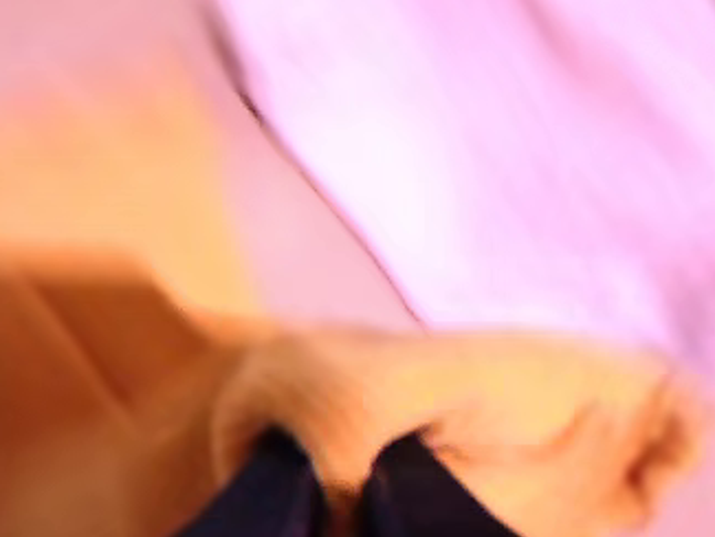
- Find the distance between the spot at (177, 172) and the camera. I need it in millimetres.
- 242 millimetres from the camera.
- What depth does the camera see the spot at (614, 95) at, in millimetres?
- About 250 millimetres.
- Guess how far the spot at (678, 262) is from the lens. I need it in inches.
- It's roughly 9.9 inches from the lens.
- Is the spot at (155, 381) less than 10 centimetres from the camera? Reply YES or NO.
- NO
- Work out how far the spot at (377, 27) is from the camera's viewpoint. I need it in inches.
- About 9.9 inches from the camera.
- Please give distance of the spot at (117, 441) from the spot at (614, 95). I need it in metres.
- Roughly 0.145 metres in a straight line.
